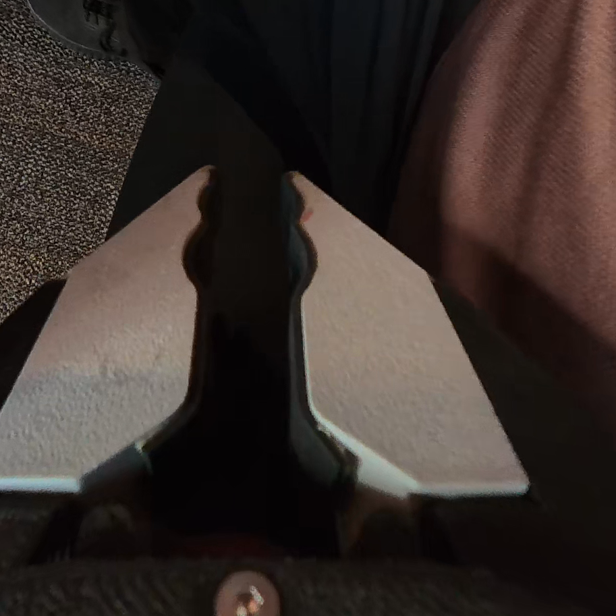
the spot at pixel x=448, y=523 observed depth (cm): 6.7
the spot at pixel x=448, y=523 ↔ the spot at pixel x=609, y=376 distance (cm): 5.9
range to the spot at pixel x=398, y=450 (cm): 7.2
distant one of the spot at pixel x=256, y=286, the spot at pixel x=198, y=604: spot at pixel x=256, y=286
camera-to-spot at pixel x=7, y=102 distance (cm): 64.5
